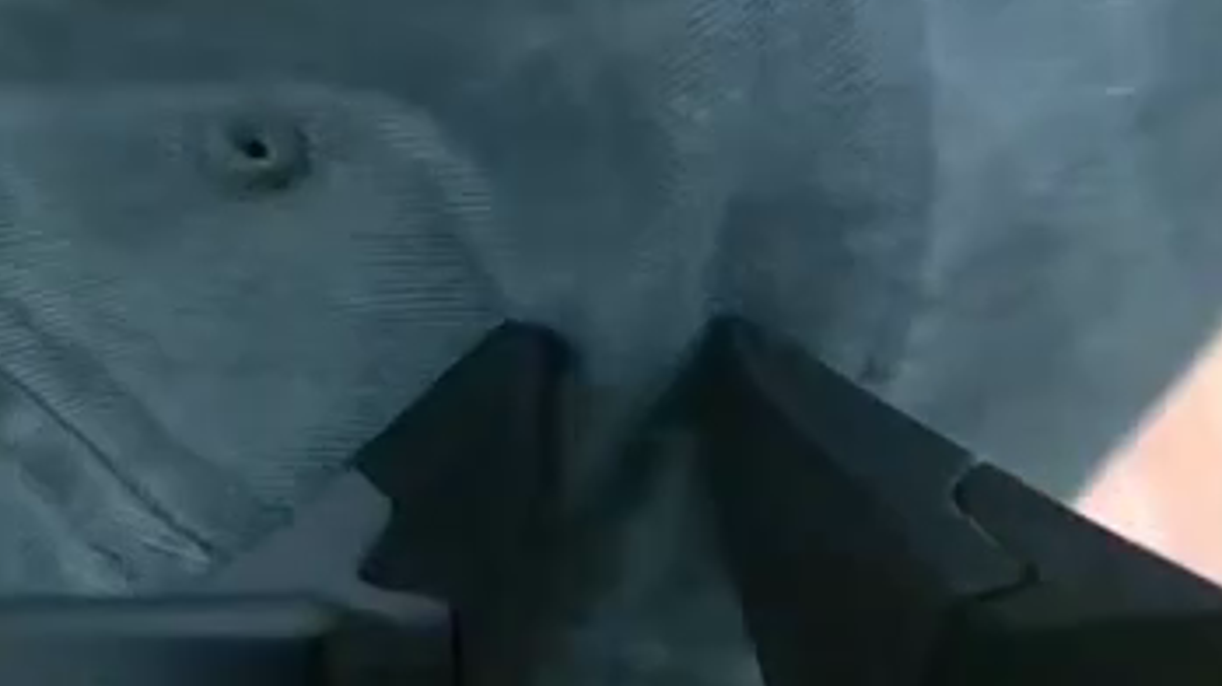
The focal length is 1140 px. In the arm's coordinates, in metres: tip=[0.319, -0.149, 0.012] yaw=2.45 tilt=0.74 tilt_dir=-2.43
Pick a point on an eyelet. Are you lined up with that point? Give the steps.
Eyelet: at (246, 152)
Where the gripper would land, going straight down: (632, 382)
Gap right in the image: about -0.038 m
Gap up in the image: about 0.021 m
Image right, in the arm's axes = (cos(yaw), sin(yaw)) = (cos(2.45), sin(2.45)) = (-0.770, 0.638)
Image up, in the arm's axes = (-sin(yaw), cos(yaw)) = (-0.638, -0.770)
Move = gap right * image right + gap up * image up = -0.038 * (-0.770, 0.638) + 0.021 * (-0.638, -0.770) = (0.016, -0.040) m
Goal = tip + move = (0.319, -0.149) + (0.016, -0.040) = (0.335, -0.189) m
Distance to move = sqrt(0.016^2 + (-0.040)^2) = 0.043 m
Lined up (within 0.02 m)? 0.043 >= 0.02, so no
